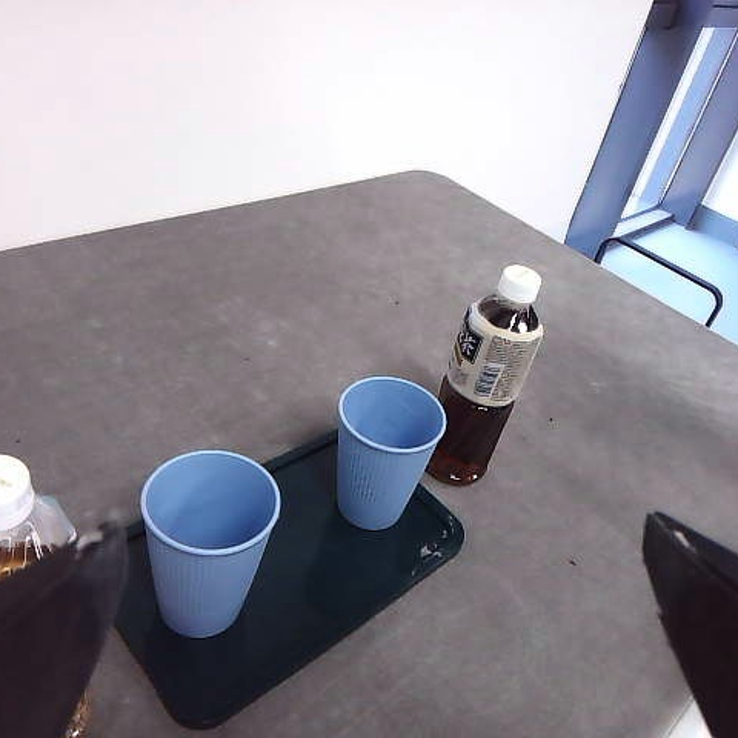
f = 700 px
Would the robot find the bottle at [500, 334] too wide for its fingers, which open to 26 mm? -> yes
Is the bottle at [500, 334] sitting left or right of the tray at [329, 575] in the photo? -> right
vertically in the picture, does the bottle at [500, 334] go down or up to reach the tray at [329, 575]? -> down
